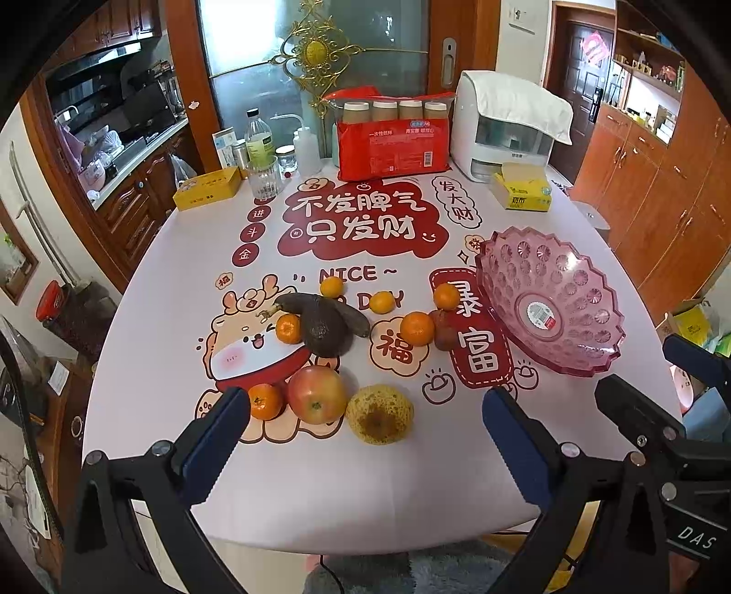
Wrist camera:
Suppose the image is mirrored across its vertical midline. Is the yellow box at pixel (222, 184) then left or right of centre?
right

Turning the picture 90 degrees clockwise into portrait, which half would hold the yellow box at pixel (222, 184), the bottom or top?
top

